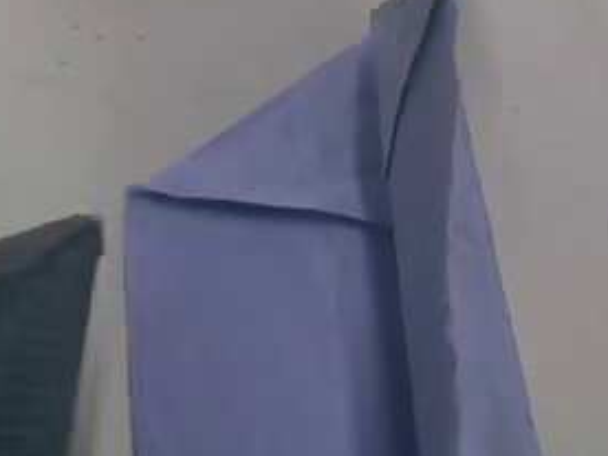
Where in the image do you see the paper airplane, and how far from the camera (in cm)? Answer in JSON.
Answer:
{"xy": [327, 346], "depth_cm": 14.2}

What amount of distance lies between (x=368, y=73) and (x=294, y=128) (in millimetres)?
24

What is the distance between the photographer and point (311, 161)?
0.521 ft

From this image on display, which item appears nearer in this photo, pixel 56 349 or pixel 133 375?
pixel 56 349

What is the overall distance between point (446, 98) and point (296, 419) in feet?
0.225

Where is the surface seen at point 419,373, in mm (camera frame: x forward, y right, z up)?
(145, 19, -24)

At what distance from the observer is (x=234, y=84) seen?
0.543 feet

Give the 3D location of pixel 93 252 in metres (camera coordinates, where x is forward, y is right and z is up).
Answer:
(0.110, -0.027, -0.003)

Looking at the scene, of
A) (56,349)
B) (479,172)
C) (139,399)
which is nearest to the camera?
(56,349)

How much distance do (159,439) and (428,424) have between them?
0.043 metres

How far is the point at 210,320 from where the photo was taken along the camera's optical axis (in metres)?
0.137

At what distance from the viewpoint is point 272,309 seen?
14.2 centimetres

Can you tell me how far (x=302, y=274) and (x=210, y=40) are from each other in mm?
54

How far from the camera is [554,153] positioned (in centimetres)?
19.1

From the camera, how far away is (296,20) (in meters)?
0.181

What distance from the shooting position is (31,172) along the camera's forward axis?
0.142 metres

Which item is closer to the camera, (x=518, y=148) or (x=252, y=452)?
(x=252, y=452)

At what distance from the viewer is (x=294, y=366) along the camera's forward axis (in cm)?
13.8
